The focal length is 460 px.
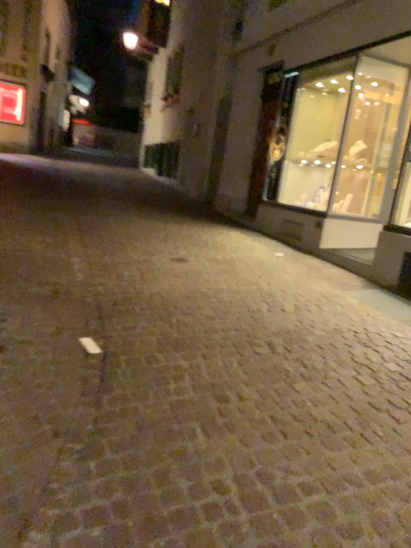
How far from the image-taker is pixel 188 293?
3645 millimetres

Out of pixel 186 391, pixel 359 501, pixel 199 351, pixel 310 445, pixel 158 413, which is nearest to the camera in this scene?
pixel 359 501

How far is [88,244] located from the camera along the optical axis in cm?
470

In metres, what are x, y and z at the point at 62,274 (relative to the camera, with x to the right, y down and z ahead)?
(-1.15, 0.05, 3.69)

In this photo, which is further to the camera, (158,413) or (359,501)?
(158,413)

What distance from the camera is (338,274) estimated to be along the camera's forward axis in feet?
15.7

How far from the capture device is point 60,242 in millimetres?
4602

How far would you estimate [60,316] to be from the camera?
2918 mm

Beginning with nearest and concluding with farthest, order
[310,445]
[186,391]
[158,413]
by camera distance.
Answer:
[310,445]
[158,413]
[186,391]

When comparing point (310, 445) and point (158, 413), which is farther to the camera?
point (158, 413)

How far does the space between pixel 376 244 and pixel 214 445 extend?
128 inches

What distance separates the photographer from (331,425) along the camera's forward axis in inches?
82.5

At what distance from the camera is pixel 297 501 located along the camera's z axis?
1.64 m

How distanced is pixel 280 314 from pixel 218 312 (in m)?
0.47

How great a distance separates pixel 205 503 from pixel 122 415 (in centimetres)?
61

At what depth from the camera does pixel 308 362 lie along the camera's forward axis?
2691mm

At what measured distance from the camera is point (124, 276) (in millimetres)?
3875

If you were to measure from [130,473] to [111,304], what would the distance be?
165cm

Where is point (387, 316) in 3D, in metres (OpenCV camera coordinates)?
(1.44, 0.38, 3.62)

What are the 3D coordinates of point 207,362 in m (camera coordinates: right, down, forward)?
(0.02, 0.53, 2.60)

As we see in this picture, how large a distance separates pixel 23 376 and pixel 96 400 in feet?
1.27

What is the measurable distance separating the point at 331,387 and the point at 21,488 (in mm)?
1553

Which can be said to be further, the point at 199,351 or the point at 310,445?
the point at 199,351
